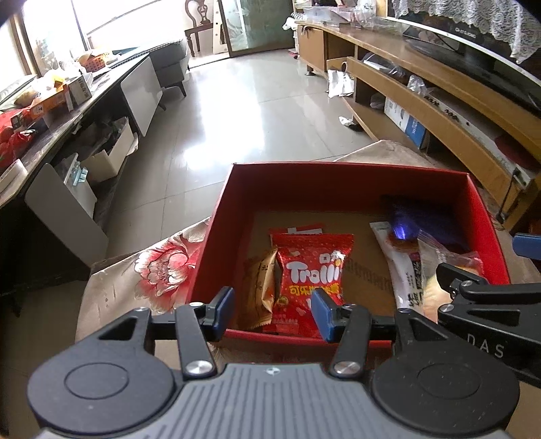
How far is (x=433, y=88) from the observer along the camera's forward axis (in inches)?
16.56

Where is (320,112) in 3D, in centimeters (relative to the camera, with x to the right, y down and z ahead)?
(22.0, -56.3, 105.0)

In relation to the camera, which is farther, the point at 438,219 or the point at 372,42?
the point at 372,42

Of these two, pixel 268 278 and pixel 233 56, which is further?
pixel 233 56

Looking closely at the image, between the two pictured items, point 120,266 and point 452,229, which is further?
point 120,266

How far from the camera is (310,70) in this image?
1361mm

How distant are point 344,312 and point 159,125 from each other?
1.418m

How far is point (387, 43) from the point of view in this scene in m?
0.542

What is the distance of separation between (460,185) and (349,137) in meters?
0.731

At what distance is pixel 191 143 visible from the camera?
1.009m

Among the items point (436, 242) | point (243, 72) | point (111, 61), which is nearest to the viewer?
point (436, 242)

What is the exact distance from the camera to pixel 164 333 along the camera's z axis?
88 millimetres

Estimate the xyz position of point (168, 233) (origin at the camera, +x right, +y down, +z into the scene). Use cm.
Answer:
(-30.6, -0.2, 70.0)

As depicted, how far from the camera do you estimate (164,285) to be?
271 mm

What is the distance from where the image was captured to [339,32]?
662 millimetres

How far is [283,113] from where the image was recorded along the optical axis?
107.9cm

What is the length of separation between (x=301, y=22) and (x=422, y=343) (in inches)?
62.61

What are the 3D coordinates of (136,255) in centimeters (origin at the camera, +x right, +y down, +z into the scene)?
(-18.1, 2.8, 29.9)

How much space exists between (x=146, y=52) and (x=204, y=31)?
184.5 centimetres

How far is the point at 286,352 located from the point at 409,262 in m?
0.146

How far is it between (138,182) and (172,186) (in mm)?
181

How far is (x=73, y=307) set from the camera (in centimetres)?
46.6

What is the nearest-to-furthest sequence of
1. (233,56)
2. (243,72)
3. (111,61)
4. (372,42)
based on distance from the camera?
(372,42), (111,61), (243,72), (233,56)
